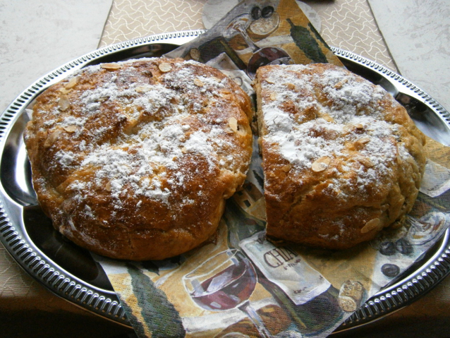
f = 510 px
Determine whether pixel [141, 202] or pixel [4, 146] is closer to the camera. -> pixel [141, 202]
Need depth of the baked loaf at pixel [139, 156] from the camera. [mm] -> 450
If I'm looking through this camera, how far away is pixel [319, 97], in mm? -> 501
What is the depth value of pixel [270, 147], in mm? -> 465
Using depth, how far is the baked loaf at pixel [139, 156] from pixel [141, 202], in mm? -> 45
